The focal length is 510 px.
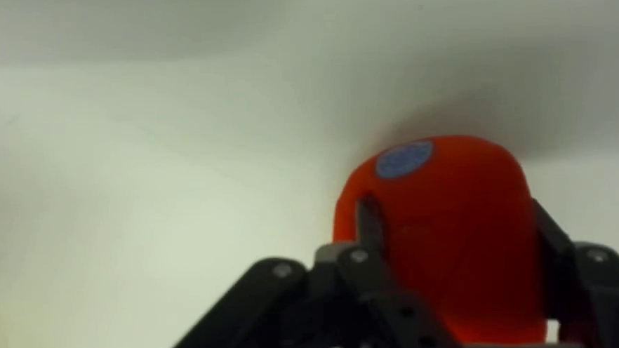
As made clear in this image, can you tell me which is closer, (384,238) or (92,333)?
(384,238)

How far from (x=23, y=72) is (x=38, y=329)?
0.126 m

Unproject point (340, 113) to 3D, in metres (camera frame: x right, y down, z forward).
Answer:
(0.012, -0.024, 0.202)

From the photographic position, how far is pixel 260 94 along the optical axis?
0.671 feet

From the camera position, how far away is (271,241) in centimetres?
22.5

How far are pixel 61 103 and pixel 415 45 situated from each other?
5.75 inches

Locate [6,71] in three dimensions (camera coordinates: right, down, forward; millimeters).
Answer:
(-123, -42, 220)

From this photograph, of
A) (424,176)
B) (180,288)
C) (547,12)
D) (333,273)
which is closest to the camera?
(333,273)

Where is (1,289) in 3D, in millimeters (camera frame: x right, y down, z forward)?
(-146, 55, 258)

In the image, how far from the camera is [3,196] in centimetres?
24.0

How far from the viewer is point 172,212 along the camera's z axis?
0.750 ft

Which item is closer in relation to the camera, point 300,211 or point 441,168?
point 441,168

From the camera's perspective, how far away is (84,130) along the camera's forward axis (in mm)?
223

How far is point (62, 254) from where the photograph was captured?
24.5cm

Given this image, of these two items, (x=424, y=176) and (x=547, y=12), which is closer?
(x=424, y=176)

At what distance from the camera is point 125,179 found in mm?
227

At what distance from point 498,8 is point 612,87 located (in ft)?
0.168

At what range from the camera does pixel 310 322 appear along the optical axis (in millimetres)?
118

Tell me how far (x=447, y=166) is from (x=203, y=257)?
0.125 metres

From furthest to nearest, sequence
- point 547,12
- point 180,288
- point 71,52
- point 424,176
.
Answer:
point 180,288 > point 71,52 > point 547,12 > point 424,176

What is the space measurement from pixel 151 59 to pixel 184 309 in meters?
0.114

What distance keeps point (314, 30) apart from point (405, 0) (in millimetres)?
35

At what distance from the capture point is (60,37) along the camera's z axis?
0.211 metres
